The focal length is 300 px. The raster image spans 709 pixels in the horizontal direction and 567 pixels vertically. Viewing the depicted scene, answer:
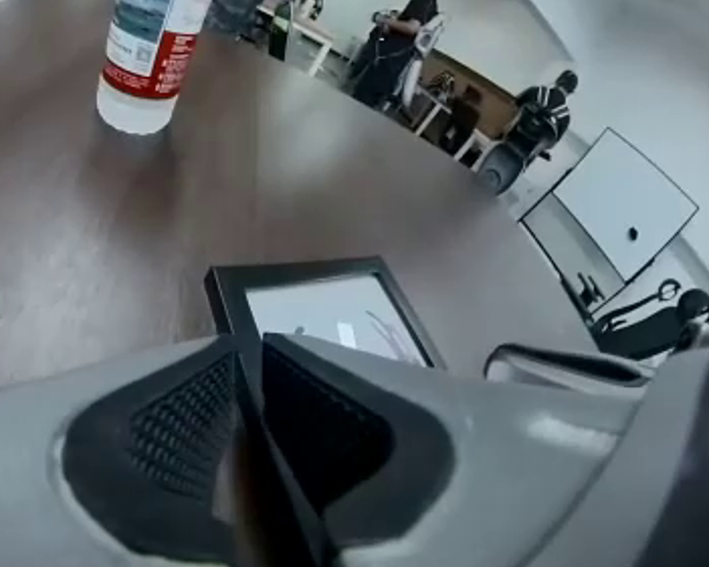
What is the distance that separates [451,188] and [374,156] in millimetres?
220

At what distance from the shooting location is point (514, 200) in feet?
10.861

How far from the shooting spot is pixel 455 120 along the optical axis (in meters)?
3.553

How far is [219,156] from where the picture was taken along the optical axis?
21.9 centimetres

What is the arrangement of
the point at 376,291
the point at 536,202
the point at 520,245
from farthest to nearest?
1. the point at 536,202
2. the point at 520,245
3. the point at 376,291

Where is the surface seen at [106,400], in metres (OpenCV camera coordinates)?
(-0.057, 0.034, 0.062)

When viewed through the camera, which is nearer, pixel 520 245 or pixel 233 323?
pixel 233 323

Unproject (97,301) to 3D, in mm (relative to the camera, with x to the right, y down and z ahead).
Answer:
(-112, 16, 110)

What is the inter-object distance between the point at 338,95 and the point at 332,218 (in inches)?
17.24

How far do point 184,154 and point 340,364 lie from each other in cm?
19.5

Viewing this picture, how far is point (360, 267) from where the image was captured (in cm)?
24.2

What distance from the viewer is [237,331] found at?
0.144 m

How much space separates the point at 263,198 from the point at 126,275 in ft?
0.421

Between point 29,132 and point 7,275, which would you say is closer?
point 7,275

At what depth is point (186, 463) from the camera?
0.085 meters

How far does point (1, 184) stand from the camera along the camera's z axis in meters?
0.085

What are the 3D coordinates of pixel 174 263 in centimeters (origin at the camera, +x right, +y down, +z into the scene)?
(-9.5, -0.7, 14.8)

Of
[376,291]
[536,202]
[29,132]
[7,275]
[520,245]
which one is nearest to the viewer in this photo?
[7,275]

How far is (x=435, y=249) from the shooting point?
37.4 centimetres

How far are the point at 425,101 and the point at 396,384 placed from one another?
460.0cm

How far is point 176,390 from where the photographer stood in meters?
0.078

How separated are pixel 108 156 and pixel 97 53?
180 mm

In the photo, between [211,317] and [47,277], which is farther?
[211,317]
